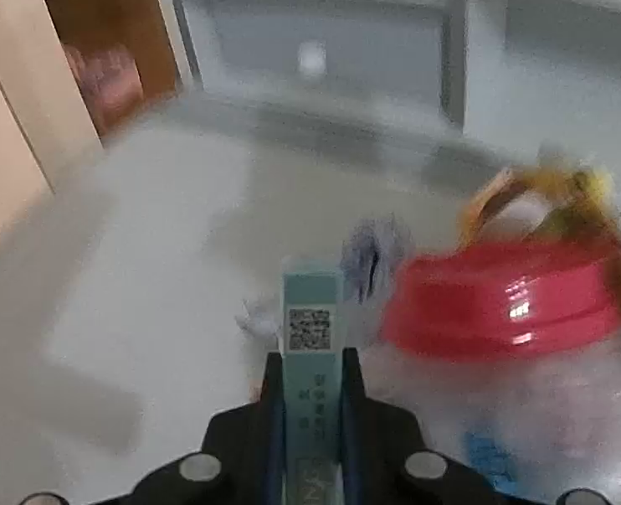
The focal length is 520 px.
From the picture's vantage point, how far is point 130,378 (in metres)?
0.26

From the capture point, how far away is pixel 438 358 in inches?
5.88

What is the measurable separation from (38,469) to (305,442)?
0.20 m

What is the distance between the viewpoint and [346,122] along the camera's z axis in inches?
15.39

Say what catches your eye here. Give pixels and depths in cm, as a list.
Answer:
- red lid (502,311): 14.1 cm
- teal carton (310,366): 10.6 cm

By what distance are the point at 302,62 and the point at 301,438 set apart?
0.36 meters

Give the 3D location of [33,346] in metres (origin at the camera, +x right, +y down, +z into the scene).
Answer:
(-0.172, 0.059, 0.284)

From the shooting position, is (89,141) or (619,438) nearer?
(619,438)

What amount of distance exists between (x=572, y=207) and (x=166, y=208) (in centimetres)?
27.3

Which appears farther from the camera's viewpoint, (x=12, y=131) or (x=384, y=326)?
(x=12, y=131)

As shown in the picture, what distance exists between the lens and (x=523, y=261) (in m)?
0.15

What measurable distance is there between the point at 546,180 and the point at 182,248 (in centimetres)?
22.5

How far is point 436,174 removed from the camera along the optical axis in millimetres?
338

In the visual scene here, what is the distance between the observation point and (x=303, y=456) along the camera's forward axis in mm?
107

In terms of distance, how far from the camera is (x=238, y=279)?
11.84 inches

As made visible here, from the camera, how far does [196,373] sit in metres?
0.26

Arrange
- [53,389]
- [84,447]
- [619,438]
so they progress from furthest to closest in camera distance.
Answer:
[53,389], [84,447], [619,438]

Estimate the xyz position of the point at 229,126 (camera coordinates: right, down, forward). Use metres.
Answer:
(-0.067, -0.104, 0.414)
